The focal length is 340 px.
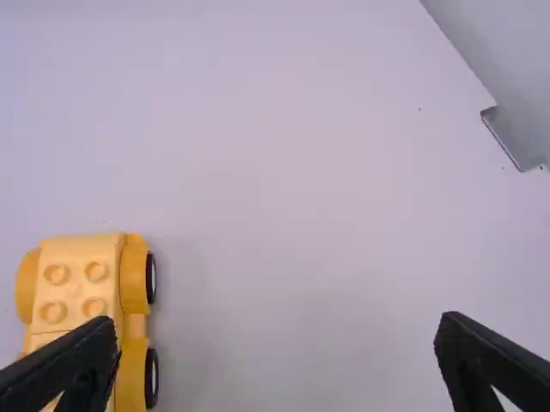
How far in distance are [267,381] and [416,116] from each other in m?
0.234

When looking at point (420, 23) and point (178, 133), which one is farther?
point (420, 23)

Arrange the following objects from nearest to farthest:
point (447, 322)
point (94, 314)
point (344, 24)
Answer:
point (447, 322)
point (94, 314)
point (344, 24)

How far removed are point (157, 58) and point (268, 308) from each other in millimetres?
196

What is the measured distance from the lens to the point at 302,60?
278 mm

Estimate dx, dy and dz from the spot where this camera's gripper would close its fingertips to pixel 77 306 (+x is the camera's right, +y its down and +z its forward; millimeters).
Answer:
(-85, 6, 47)

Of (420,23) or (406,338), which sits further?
(420,23)

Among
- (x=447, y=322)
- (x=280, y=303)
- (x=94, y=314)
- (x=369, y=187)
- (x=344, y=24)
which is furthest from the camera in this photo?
(x=344, y=24)

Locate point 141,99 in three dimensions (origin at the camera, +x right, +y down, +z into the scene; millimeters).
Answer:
(-93, -77, 232)

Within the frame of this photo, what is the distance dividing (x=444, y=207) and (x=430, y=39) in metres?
0.182

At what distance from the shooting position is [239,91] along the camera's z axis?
25.2 centimetres

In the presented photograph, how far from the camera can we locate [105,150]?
8.39 inches

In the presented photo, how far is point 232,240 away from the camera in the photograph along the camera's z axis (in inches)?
8.20

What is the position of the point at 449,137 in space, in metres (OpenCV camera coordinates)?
(0.145, -0.061, 0.282)

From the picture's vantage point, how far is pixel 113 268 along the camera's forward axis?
151 millimetres

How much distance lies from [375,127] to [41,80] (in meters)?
0.241

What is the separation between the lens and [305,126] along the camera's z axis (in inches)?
9.95

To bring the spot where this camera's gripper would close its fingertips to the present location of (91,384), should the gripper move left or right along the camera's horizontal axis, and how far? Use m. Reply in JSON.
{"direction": "left", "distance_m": 0.047}

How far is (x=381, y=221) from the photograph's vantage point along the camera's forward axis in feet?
0.774

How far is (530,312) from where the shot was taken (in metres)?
0.234

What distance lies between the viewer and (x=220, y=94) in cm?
24.8

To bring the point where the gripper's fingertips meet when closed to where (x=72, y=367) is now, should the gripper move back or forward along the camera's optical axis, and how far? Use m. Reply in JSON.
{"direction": "back", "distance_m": 0.020}

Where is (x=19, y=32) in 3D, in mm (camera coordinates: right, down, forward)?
(-178, -124, 232)

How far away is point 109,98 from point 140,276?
137 mm

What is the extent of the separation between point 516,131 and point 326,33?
19.5cm

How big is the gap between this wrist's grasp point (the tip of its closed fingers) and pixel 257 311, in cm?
10.4

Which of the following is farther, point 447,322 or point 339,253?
point 339,253
